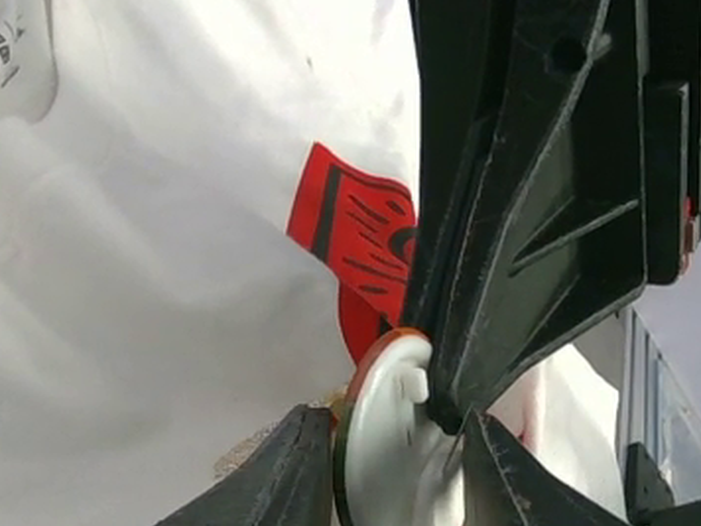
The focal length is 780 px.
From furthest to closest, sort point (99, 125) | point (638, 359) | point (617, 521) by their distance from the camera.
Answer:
point (638, 359), point (99, 125), point (617, 521)

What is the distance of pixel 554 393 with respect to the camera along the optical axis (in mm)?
519

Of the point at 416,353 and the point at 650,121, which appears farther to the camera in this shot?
the point at 650,121

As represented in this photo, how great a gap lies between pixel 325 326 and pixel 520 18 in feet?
0.651

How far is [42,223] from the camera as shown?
0.852 ft

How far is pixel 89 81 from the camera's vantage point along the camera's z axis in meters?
0.308

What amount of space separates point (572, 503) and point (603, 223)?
103mm

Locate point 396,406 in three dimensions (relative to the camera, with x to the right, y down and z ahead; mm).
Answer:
(8, 26, 138)

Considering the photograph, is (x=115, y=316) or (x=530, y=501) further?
(x=115, y=316)

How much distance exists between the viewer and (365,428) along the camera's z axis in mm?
129

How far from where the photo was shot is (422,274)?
0.161 meters

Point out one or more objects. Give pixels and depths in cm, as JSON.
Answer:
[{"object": "round disc", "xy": [379, 465], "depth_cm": 13.3}]

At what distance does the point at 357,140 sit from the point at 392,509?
334mm

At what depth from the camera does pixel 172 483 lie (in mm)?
250

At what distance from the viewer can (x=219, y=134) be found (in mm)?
358

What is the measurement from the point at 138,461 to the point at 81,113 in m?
0.132

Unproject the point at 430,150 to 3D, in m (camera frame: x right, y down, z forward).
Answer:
(0.018, -0.025, 0.173)

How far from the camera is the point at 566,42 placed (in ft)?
0.538
